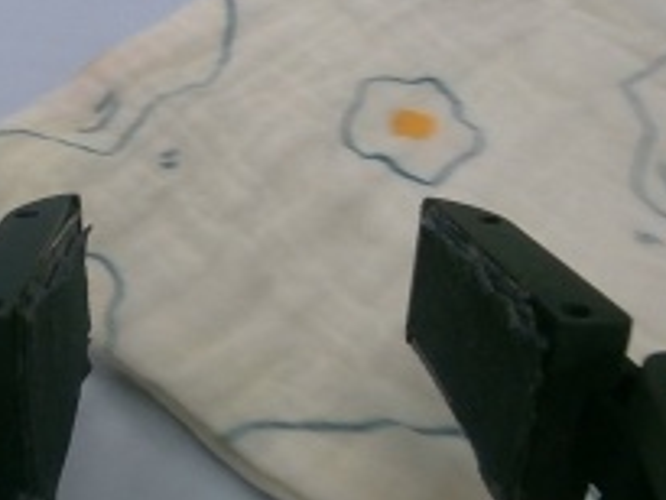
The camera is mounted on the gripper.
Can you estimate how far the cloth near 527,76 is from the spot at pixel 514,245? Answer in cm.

It's about 8.9 cm.

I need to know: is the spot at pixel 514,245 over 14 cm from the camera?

no

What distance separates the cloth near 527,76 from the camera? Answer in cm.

The camera is 17.2 cm from the cloth near 527,76.

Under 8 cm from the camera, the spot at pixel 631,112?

no

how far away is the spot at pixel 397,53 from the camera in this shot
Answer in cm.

About 17.0 cm.

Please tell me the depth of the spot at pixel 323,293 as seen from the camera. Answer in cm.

About 13.3 cm from the camera.

